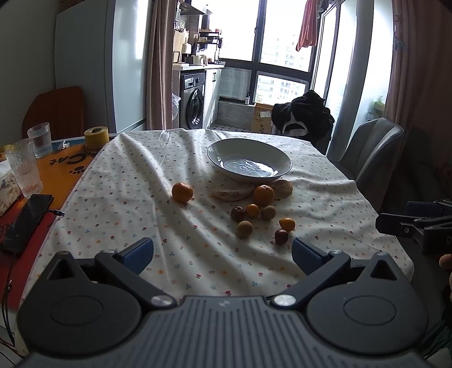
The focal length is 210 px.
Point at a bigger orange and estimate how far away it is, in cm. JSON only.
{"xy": [263, 195], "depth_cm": 39.3}
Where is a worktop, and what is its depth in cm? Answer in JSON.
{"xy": [121, 181], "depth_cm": 42.4}
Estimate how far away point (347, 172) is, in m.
1.244
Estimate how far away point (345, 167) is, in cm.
131.2
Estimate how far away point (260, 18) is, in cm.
213.9
